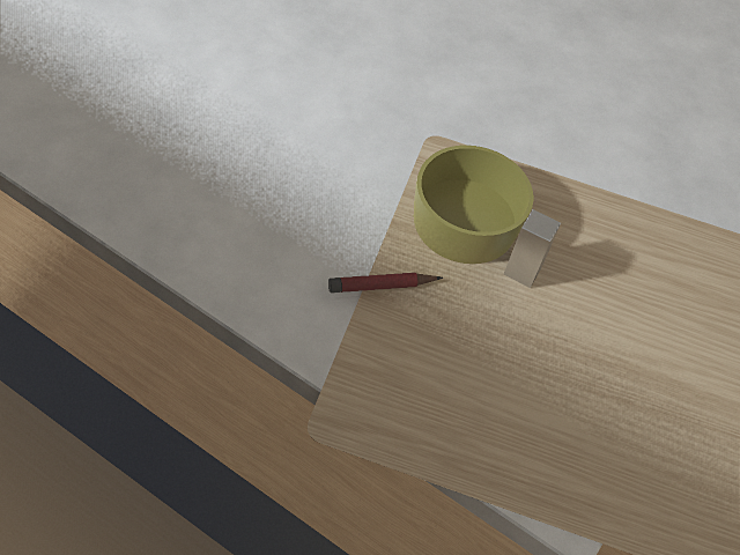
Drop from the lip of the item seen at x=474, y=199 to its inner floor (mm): 42
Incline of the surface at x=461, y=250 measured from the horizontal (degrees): 84
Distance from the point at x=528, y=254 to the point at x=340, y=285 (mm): 173
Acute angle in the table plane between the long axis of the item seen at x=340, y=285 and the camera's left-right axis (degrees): 10
